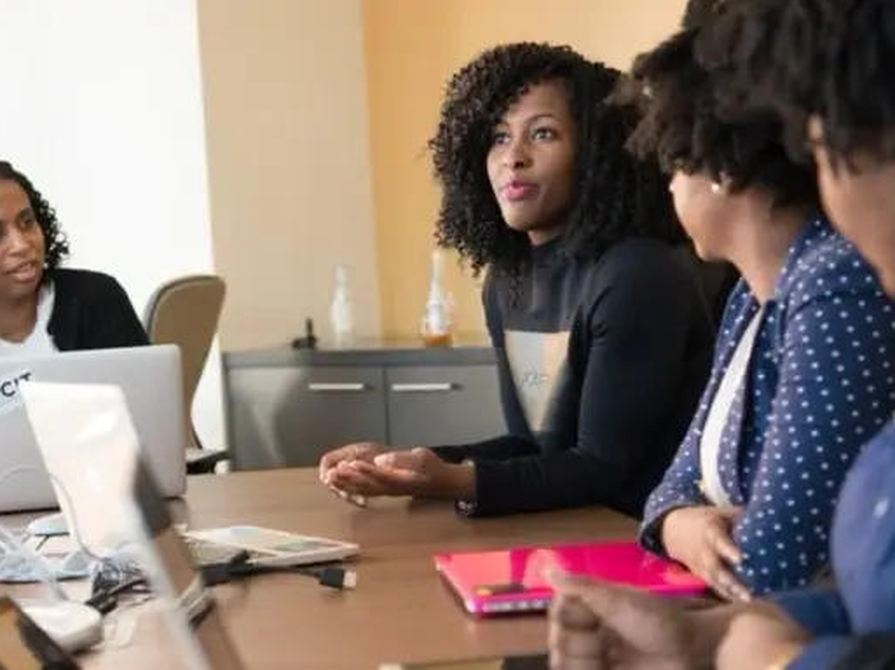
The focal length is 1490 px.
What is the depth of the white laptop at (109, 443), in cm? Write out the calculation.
Edges: (24, 382), (300, 563)
Actual span ≈ 30.7 cm
Apparent span = √((300 − 24)² + (563 − 382)²) = 330 px
Depth = focal length × actual span ÷ apparent span = 1490 × 30.7 ÷ 330 = 138.6 cm
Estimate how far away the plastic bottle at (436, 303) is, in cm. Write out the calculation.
Edges: (437, 248), (436, 347)
Actual span ≈ 30.1 cm
Apparent span = √((437 − 436)² + (347 − 248)²) = 99 px
Depth = focal length × actual span ÷ apparent span = 1490 × 30.1 ÷ 99 = 453.0 cm
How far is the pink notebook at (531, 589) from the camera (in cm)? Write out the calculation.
Edges: (447, 586), (683, 568)
Actual span ≈ 25.7 cm
Apparent span = √((683 − 447)² + (586 − 568)²) = 237 px
Depth = focal length × actual span ÷ apparent span = 1490 × 25.7 ÷ 237 = 161.6 cm
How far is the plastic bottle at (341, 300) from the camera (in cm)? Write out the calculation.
Edges: (338, 263), (344, 347)
Actual span ≈ 26.6 cm
Apparent span = √((344 − 338)² + (347 − 263)²) = 84 px
Depth = focal length × actual span ÷ apparent span = 1490 × 26.6 ÷ 84 = 471.8 cm
